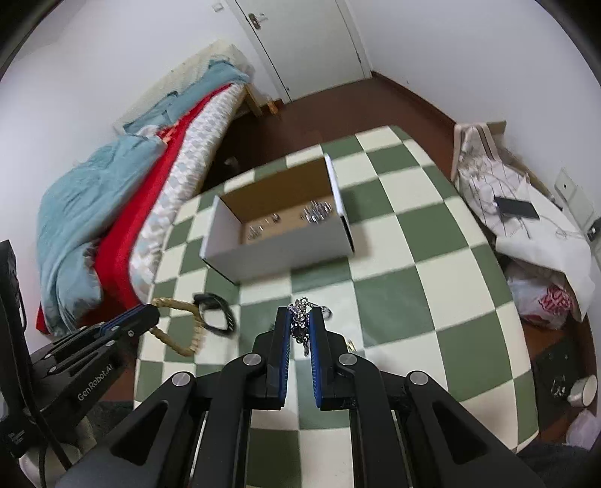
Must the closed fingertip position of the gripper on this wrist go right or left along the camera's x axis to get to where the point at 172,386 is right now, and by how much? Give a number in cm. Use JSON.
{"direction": "left", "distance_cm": 4.0}

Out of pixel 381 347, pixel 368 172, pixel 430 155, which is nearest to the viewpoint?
pixel 381 347

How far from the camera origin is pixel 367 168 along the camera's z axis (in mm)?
350

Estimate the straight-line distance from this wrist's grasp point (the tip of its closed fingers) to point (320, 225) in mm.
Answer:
126

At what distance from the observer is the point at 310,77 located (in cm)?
170.8

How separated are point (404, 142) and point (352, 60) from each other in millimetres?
2033

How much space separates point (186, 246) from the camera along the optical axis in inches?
16.74

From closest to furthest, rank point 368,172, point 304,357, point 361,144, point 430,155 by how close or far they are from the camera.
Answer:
point 304,357, point 368,172, point 361,144, point 430,155

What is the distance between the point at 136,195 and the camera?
639 millimetres

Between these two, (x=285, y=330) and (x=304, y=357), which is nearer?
(x=285, y=330)

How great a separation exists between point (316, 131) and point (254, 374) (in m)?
1.56

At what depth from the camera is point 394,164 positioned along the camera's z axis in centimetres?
33.4

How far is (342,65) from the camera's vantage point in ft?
5.26

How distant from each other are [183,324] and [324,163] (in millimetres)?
320

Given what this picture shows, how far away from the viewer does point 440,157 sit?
882 millimetres

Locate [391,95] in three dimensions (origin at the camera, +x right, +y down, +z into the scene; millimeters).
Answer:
(711, -1234, 1367)

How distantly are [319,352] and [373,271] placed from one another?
7.62 inches

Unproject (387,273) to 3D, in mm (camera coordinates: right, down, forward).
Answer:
(100, 21, 248)

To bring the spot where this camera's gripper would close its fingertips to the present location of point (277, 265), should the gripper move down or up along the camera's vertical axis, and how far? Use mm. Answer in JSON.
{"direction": "up", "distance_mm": 23}

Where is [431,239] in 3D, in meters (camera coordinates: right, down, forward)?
(0.159, -0.019, 0.247)

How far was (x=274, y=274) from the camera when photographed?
0.31m

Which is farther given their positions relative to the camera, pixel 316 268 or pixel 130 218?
pixel 130 218

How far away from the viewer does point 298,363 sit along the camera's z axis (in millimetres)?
231

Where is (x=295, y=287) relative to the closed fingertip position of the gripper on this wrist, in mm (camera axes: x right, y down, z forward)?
(-6, 3, 154)

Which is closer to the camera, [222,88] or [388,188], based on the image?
[388,188]

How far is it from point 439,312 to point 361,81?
7.742 feet

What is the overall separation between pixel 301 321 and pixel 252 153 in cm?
161.5
